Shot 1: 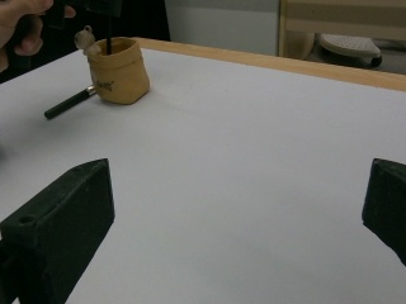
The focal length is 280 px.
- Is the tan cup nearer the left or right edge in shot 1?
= left
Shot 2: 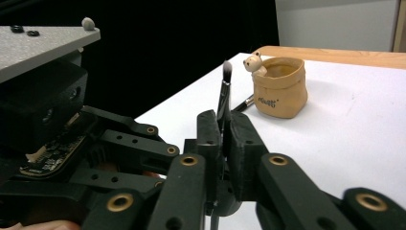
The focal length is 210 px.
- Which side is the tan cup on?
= right
